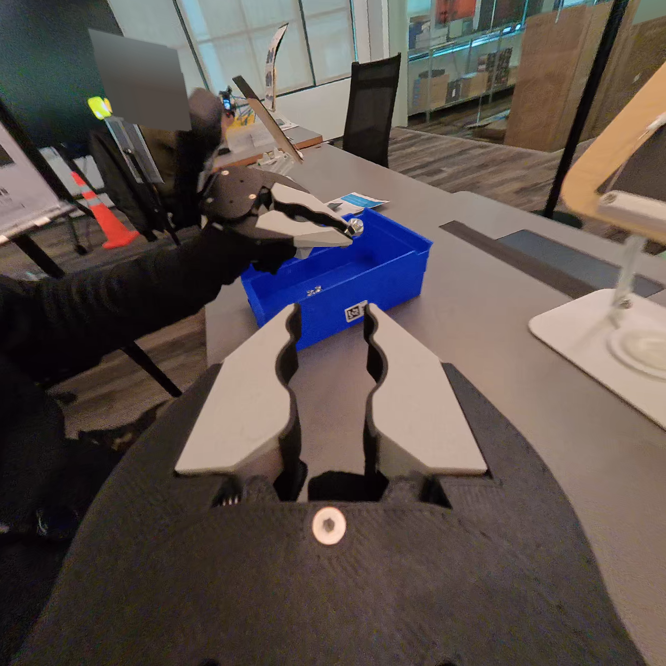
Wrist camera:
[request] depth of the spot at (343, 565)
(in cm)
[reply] approximately 4.5 centimeters
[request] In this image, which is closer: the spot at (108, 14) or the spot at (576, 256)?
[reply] the spot at (576, 256)
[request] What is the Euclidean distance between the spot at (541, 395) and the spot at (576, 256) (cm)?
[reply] approximately 33.2 centimeters
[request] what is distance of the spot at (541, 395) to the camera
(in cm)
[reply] approximately 33.4 centimeters
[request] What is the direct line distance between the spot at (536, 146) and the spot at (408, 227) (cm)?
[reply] approximately 310.9 centimeters
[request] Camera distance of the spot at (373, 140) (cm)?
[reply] approximately 145.1 centimeters
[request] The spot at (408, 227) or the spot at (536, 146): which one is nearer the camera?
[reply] the spot at (408, 227)
